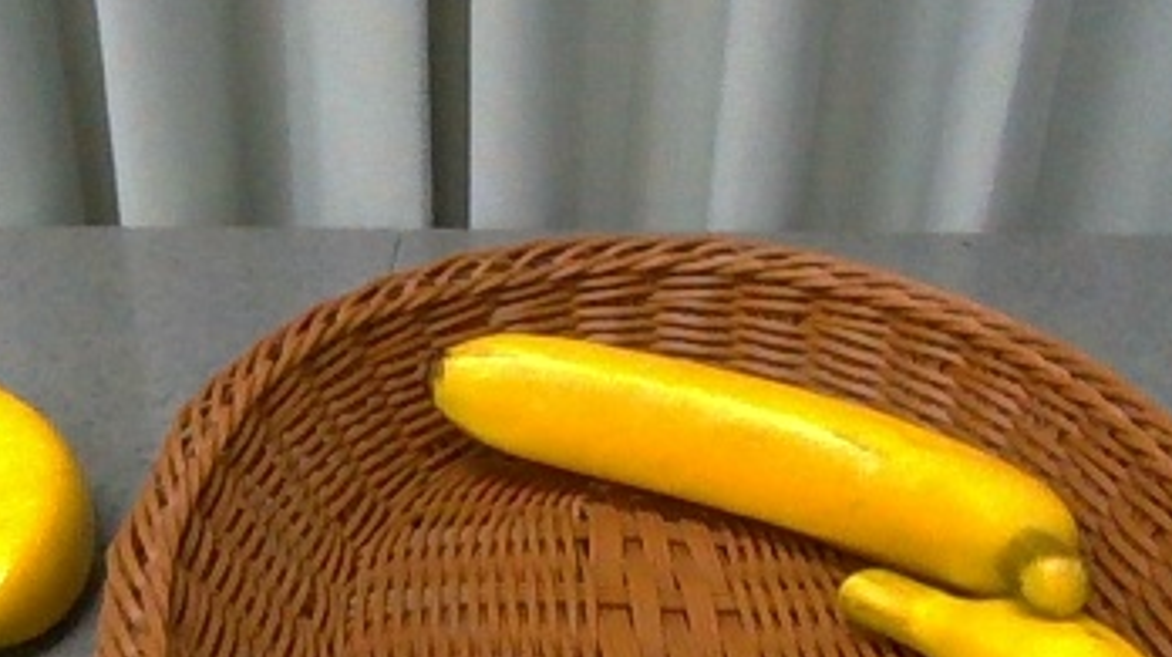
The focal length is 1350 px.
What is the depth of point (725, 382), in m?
0.388
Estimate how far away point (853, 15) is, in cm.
62.8
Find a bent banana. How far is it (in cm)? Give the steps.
Position in the image: (843, 473)
Edges: (442, 355), (1080, 548)
Size in pixels = √((1080 − 442)² + (548 − 355)²) = 667 px
True size ≈ 17.9 cm
Distance = focal length × true size ÷ size in pixels = 1350 × 17.9 ÷ 667 = 36.2 cm
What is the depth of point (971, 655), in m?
0.308
